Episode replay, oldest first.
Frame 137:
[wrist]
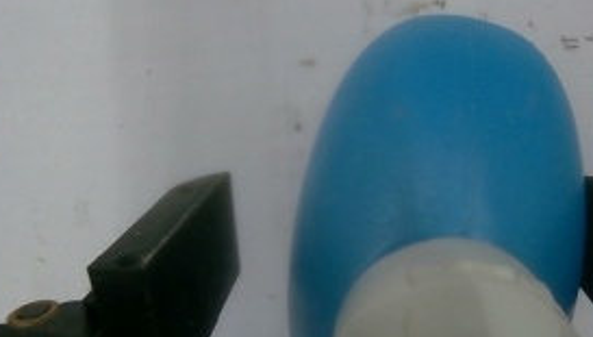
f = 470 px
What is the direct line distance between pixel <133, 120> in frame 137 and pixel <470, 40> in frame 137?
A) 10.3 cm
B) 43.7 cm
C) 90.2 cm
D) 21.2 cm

D)

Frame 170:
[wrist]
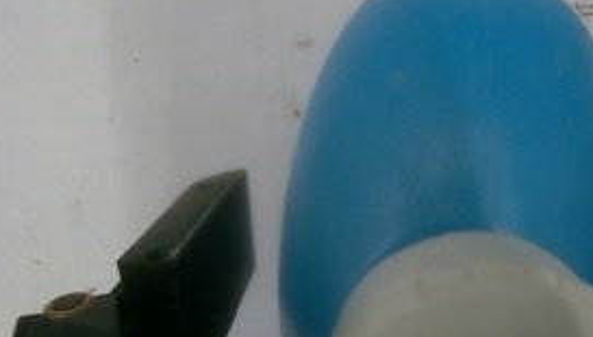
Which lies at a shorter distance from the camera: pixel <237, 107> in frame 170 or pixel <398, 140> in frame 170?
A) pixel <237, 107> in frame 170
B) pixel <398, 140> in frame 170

B)

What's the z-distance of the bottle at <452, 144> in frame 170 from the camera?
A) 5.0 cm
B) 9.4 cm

A)

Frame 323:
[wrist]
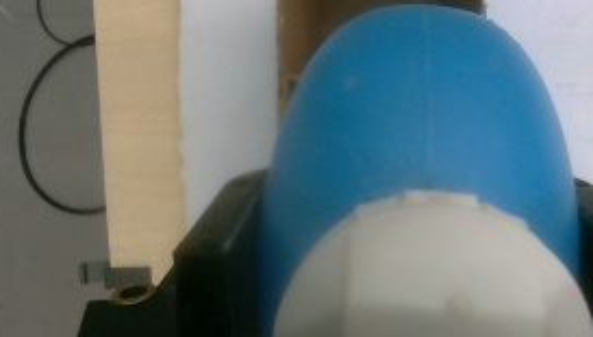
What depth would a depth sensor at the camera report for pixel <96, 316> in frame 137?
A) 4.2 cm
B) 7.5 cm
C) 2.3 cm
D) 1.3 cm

B)

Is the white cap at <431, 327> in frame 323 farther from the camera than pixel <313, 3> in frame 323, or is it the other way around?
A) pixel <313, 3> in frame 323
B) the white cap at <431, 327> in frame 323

A)

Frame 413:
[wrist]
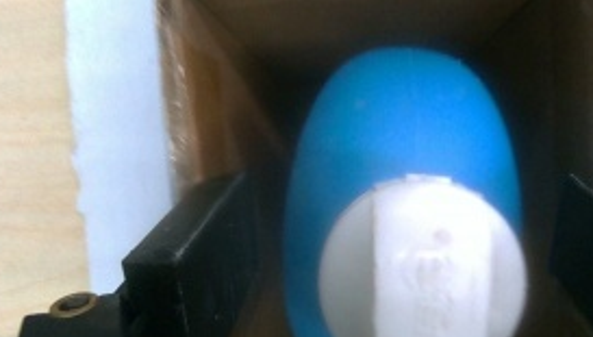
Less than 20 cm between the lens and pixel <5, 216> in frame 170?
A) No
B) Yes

A)

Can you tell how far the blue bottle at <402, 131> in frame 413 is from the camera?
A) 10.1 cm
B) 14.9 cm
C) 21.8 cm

A)

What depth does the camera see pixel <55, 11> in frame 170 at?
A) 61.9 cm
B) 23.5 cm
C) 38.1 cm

B)

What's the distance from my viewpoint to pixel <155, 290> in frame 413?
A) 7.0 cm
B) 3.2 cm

A)

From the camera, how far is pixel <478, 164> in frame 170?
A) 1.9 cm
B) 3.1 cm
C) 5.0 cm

C)

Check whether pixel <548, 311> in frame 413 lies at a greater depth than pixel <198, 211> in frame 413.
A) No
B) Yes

B)

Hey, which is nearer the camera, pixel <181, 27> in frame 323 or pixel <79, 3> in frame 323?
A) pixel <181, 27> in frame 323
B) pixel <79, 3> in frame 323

A)

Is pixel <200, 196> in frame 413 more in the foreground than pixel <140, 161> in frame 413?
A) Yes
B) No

A)

